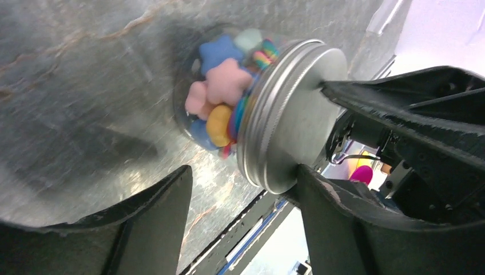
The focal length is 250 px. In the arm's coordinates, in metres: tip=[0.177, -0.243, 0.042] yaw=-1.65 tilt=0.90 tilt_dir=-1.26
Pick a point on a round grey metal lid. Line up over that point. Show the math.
Round grey metal lid: pixel (290, 114)
Going straight down, the gripper lands at: (199, 145)
Offset right in the picture ≈ 0.002 m
Offset up in the picture ≈ 0.045 m
Picture right, in the arm's axes = (cos(yaw), sin(yaw)) = (cos(-1.65), sin(-1.65)) = (-0.079, -0.997)
Picture up, in the arm's axes = (-sin(yaw), cos(yaw)) = (0.997, -0.079)
Move = offset right · picture right + offset up · picture up = 0.002 · (-0.079, -0.997) + 0.045 · (0.997, -0.079) = (0.045, -0.006) m
Goal = tip + move = (0.177, -0.243) + (0.045, -0.006) = (0.222, -0.249) m
Distance to move = √(0.045² + (-0.006)²) = 0.045 m
Lined up already (within 0.02 m)? 0.045 ≥ 0.02, so no
